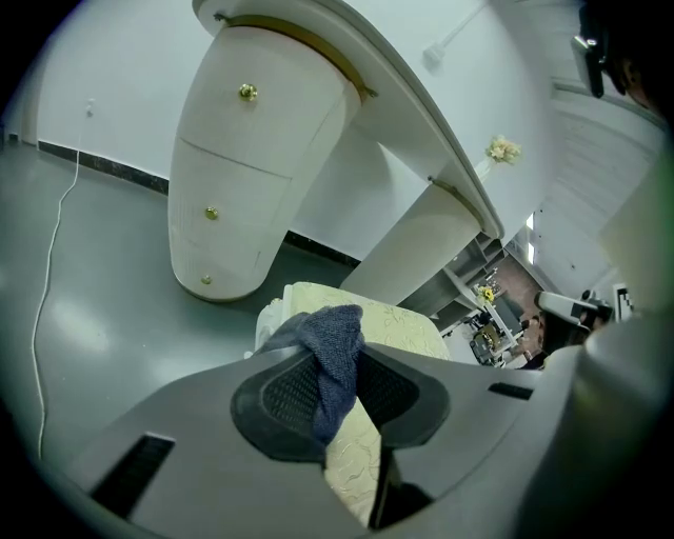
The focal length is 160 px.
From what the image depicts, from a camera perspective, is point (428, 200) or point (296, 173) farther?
point (428, 200)

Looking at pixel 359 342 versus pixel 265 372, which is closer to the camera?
pixel 265 372

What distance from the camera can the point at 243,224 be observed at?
322 mm

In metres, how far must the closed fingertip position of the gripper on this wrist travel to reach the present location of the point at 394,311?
0.186

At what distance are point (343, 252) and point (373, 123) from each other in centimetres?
76.6

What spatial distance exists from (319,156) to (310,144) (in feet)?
0.207

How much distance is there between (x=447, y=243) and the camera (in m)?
0.514

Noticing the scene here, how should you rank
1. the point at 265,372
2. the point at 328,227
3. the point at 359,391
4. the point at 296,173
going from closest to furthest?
the point at 265,372 < the point at 359,391 < the point at 296,173 < the point at 328,227

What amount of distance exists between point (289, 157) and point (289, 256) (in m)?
0.662

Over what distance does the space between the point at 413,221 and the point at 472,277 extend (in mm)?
1607

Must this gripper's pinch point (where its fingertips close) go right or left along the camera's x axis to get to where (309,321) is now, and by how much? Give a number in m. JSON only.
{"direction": "left", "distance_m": 0.026}

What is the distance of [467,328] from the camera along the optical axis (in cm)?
281.4

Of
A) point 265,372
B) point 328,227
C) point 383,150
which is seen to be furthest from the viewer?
point 328,227

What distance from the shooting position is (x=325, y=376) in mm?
90

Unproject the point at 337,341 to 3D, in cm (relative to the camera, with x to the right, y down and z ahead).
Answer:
(0.0, 4.7, 9.4)

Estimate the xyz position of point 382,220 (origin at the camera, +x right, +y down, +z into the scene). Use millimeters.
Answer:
(289, -291, 962)

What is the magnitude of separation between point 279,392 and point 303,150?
0.357 metres

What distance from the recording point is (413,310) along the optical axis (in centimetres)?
125.5

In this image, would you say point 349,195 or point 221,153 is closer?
point 221,153

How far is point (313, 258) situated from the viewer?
100.1cm

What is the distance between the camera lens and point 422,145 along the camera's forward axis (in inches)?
13.72

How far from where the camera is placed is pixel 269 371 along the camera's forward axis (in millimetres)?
66

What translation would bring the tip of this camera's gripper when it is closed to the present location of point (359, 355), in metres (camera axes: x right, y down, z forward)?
(0.007, 0.004, -0.015)

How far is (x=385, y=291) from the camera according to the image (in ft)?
2.255

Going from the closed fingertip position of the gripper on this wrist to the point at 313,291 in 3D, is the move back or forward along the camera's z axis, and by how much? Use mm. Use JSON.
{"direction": "forward", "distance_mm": 104}

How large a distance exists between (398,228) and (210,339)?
79.7cm

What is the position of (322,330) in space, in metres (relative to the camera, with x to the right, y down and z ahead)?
(-0.009, 0.040, 0.096)
